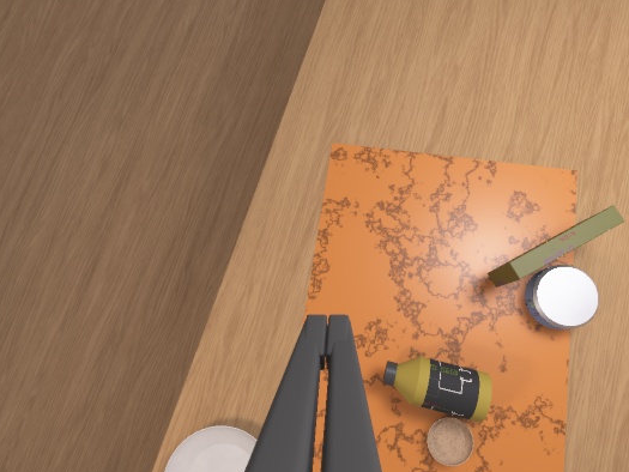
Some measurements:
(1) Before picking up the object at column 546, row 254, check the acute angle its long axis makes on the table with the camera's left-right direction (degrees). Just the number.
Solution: 27
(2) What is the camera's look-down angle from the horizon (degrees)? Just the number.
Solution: 73
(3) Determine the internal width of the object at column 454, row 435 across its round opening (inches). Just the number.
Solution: 2.3
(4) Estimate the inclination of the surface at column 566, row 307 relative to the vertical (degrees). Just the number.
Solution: 90
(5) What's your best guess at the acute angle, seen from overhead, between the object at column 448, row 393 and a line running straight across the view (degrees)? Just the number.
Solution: 15
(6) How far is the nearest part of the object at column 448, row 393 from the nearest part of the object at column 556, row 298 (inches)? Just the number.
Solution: 4.1
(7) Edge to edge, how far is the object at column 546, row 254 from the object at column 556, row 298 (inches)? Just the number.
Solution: 0.3
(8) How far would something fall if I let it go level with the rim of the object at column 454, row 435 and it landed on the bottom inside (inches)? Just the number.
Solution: 0.5
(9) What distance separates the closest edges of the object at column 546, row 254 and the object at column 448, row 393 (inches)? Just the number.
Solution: 4.6
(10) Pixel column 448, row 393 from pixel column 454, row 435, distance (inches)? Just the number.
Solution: 3.4
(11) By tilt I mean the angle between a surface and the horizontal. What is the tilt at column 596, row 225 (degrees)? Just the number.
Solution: 1
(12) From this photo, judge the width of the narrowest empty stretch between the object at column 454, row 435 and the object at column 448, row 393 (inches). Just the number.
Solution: 0.4
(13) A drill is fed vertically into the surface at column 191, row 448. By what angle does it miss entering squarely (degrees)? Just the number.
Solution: 27
